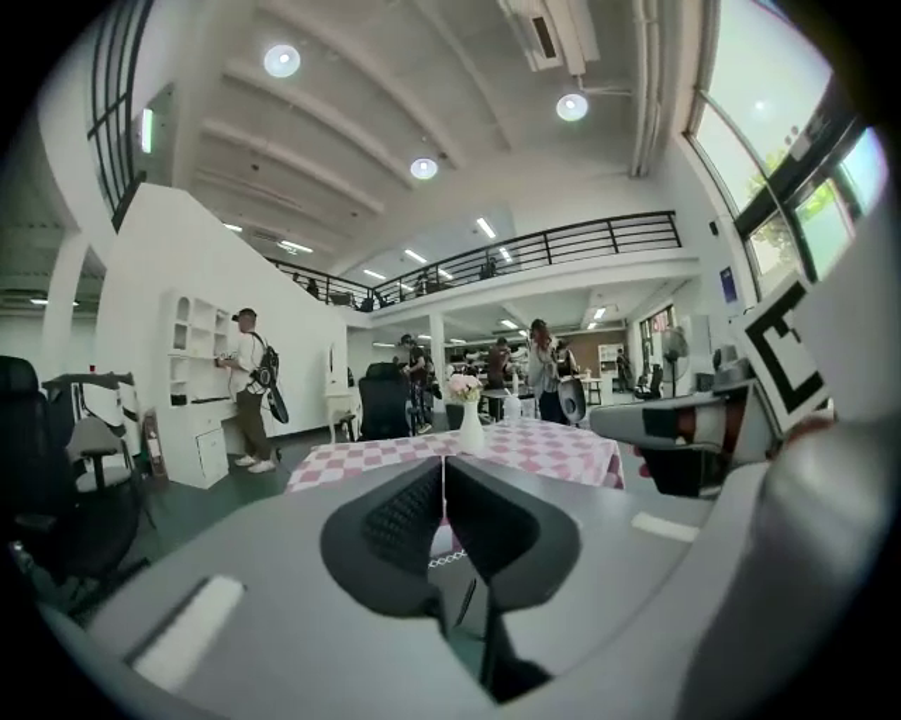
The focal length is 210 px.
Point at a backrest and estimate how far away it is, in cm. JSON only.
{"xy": [383, 398], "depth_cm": 195.4}
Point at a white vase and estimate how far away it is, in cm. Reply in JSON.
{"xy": [470, 439], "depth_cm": 75.2}
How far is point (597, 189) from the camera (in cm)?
283.4
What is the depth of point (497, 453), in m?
0.731
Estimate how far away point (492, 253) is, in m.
4.033
